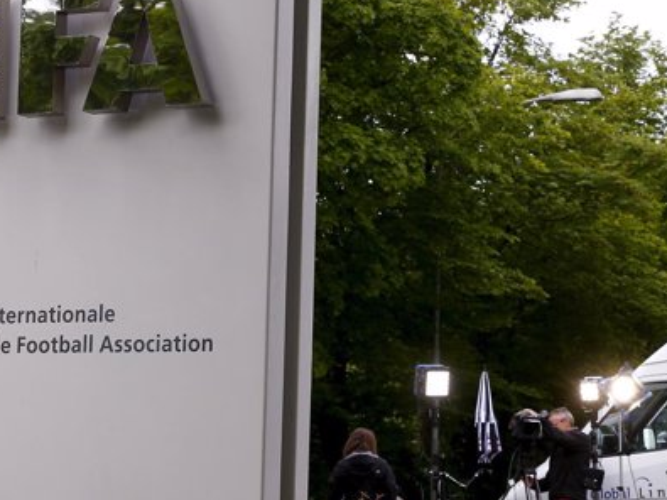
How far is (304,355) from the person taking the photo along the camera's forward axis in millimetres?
4993

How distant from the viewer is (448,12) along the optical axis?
2873cm

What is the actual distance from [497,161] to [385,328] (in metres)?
3.70

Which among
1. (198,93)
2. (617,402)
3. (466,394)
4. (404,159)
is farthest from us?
(466,394)

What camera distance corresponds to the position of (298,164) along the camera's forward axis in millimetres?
5086

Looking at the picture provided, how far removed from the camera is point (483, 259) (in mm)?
30783

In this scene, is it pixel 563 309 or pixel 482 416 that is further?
pixel 563 309

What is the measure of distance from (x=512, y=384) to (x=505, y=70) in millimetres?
6832

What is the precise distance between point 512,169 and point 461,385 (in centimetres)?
428

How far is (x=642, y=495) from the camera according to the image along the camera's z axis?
16846 millimetres

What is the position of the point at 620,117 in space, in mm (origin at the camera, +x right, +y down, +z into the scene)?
(6577, -3037, 39726)

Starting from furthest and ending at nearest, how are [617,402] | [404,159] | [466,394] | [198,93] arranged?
[466,394]
[404,159]
[617,402]
[198,93]

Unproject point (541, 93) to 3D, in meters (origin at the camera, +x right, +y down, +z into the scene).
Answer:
(4.33, -3.26, 36.18)

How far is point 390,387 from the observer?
31.7 metres

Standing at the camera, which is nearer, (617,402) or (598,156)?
(617,402)

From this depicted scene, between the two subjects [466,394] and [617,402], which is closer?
[617,402]

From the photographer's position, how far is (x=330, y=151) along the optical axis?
26319mm

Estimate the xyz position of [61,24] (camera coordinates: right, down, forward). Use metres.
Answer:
(-0.81, -0.67, 5.17)

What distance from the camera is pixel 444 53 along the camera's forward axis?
28.9m

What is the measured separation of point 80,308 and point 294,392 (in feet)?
2.30

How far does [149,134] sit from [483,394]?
12.5 metres

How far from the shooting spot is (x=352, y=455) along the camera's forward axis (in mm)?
14190

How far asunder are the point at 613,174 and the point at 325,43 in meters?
9.07
